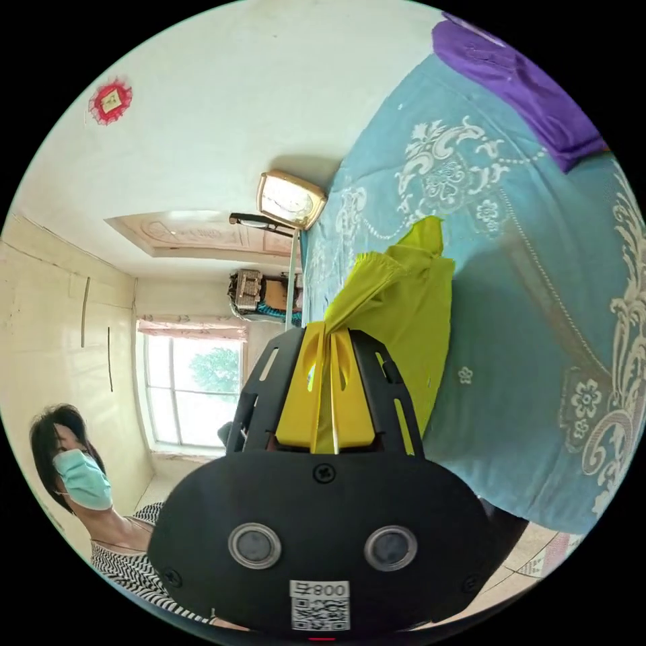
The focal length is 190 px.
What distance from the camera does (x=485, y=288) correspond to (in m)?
0.229

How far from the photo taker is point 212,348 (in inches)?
138.03

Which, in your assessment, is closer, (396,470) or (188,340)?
(396,470)

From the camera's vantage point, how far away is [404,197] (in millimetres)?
405

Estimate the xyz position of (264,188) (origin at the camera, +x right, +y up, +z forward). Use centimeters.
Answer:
(-38.3, 86.3, 95.5)

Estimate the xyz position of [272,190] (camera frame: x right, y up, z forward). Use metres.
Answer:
(-0.335, 0.854, 0.974)

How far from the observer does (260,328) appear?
3.635 metres

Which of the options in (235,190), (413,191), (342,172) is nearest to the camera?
(413,191)

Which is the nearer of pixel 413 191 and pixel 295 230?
pixel 413 191

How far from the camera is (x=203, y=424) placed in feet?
11.381

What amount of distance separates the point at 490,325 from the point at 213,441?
518.8 centimetres

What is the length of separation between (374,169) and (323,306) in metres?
0.667

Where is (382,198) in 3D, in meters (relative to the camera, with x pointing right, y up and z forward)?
(0.180, 0.402, 0.496)

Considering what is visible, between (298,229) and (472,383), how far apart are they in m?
1.446

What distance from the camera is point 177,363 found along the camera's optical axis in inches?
129.22

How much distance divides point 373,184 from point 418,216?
0.295m

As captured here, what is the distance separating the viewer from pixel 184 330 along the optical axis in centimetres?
316.4

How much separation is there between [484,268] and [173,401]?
5.118 m

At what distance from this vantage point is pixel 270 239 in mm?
2022

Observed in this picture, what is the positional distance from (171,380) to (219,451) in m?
1.915

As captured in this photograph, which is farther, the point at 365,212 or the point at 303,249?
the point at 303,249

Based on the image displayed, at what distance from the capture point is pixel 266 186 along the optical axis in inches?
36.91

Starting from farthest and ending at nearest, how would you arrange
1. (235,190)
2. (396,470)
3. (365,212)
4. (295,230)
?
(295,230) > (235,190) > (365,212) > (396,470)
